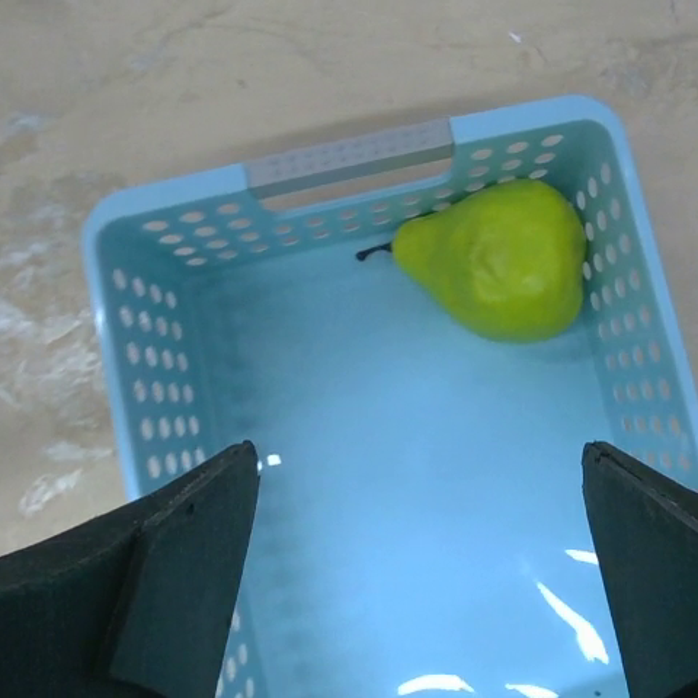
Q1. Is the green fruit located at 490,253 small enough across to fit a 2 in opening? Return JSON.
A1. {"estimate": false}

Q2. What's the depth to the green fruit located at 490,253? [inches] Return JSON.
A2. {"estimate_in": 10.2}

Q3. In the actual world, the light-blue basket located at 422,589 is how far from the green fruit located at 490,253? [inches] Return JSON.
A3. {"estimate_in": 6.5}

